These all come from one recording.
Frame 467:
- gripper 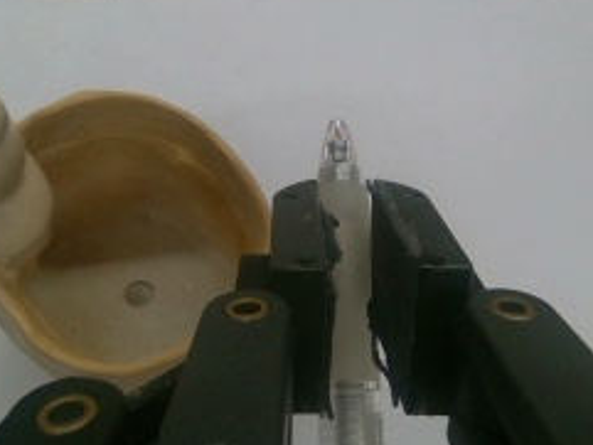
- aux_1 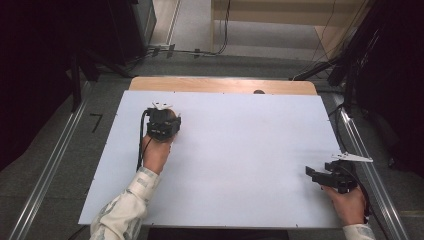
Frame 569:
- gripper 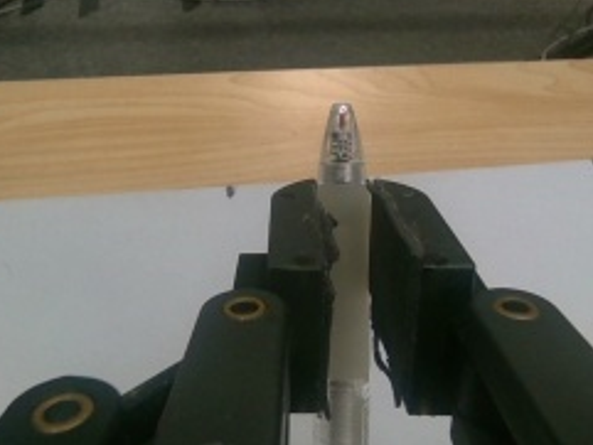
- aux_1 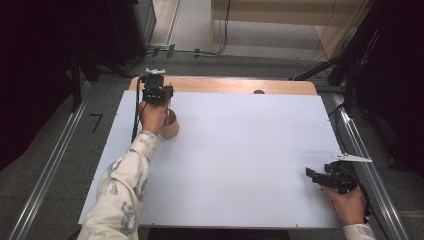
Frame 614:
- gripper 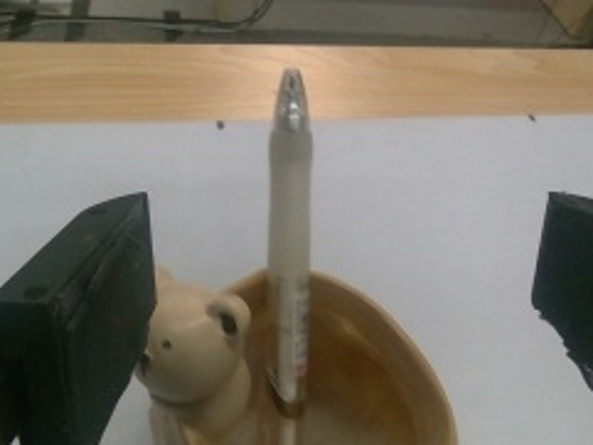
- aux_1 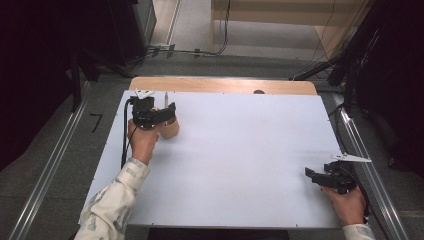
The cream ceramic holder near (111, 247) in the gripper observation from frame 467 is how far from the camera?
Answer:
approximately 0.193 m
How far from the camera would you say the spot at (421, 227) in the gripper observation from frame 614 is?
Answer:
approximately 0.278 m
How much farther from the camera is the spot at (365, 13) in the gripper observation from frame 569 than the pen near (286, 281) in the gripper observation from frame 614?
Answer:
1.302 m
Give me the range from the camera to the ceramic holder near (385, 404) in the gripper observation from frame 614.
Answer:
approximately 0.171 m
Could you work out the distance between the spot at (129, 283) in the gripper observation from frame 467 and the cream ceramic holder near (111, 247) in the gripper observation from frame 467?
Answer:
approximately 0.016 m
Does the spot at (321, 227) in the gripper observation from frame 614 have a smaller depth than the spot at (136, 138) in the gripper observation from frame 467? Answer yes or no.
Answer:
no
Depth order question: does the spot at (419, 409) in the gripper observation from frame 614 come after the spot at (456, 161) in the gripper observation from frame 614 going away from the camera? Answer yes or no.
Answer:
no
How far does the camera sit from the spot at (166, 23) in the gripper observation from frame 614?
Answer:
approximately 1.484 m
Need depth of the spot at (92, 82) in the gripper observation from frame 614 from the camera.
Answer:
approximately 0.340 m
